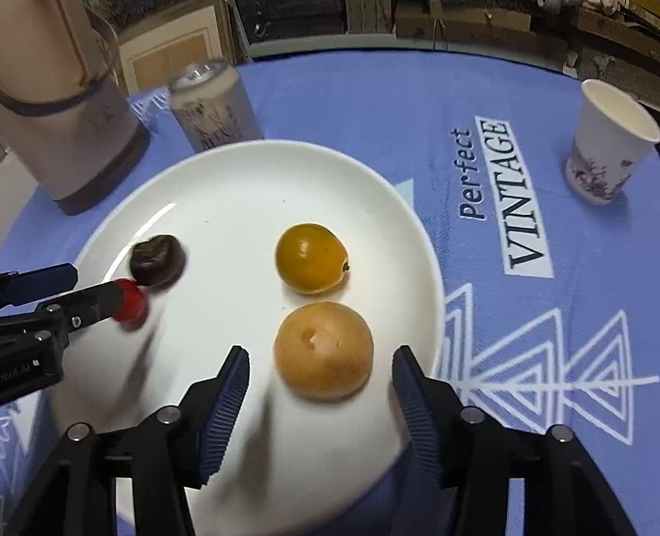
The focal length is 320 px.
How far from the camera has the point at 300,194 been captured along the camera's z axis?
217 mm

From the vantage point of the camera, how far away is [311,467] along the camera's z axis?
12.8cm

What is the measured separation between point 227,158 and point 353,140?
0.106 meters

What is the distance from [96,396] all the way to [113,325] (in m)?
0.054

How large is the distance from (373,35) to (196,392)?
1189mm

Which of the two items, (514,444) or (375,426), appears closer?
(514,444)

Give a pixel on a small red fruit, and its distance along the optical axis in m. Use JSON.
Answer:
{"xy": [130, 300], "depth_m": 0.173}

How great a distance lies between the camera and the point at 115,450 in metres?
0.060

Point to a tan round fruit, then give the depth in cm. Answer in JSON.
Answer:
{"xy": [323, 351], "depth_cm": 12.7}

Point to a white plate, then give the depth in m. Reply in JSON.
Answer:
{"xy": [241, 181], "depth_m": 0.229}

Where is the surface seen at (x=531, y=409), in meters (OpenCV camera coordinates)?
(0.108, 0.074, 0.134)

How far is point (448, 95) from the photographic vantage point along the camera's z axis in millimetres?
278

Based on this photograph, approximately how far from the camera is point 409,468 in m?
0.130

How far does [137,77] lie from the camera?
3.300 feet

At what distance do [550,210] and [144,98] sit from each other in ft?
1.818

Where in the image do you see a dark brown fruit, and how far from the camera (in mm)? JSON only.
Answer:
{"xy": [158, 258], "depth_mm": 187}

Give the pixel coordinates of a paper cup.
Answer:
[606, 142]

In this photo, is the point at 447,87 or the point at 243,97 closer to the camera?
the point at 243,97

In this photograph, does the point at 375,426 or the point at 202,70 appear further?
the point at 202,70

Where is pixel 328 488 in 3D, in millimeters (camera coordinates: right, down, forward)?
(0, 92, 110)

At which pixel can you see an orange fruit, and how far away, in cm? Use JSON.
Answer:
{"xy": [310, 258], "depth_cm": 15.5}

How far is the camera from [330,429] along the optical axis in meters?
0.140

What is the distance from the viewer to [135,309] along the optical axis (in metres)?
0.176
